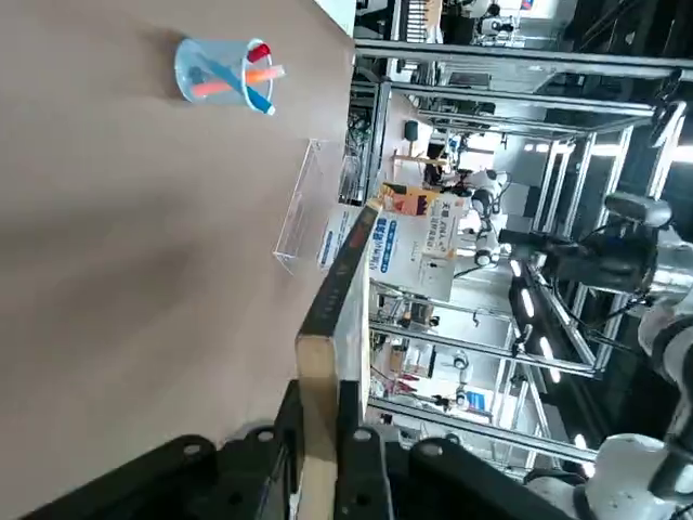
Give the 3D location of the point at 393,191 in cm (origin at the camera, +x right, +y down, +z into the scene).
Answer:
(11.5, -19.1, 107.5)

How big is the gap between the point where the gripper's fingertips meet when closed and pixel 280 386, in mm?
1075

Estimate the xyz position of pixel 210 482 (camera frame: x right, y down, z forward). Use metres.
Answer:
(-0.028, 0.044, 0.085)

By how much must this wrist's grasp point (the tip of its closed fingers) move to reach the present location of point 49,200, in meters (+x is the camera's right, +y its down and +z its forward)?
(-0.282, -0.114, 0.248)

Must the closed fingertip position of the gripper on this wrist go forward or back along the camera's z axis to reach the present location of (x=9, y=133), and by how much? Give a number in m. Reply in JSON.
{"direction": "forward", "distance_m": 0.202}

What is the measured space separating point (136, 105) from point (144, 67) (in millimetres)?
46

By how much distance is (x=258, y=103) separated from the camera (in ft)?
1.82

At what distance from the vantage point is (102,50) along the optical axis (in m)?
0.43

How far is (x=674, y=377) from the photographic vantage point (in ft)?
1.75

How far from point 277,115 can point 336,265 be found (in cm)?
75.7

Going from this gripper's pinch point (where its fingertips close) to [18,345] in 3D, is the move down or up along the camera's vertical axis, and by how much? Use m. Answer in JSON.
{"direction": "down", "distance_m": 0.025}

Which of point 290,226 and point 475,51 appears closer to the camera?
point 290,226

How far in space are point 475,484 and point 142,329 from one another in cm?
57.0

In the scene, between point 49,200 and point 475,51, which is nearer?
point 49,200

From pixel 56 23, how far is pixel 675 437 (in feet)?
2.67

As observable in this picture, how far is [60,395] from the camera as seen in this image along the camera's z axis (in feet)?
1.50

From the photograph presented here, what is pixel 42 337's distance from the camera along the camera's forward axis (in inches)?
16.64

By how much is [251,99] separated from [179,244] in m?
0.23

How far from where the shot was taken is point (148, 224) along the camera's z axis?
1.790ft

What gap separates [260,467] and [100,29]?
496 mm

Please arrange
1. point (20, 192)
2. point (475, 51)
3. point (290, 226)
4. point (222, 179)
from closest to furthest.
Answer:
point (20, 192) < point (222, 179) < point (290, 226) < point (475, 51)

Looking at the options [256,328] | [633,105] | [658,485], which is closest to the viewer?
[658,485]

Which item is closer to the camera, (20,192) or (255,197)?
(20,192)

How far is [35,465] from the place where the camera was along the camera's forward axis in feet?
1.45

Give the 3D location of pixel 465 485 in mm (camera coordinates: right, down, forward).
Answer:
(25, 47, 89)

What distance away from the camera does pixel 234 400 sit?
0.89m

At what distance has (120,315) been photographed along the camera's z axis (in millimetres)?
525
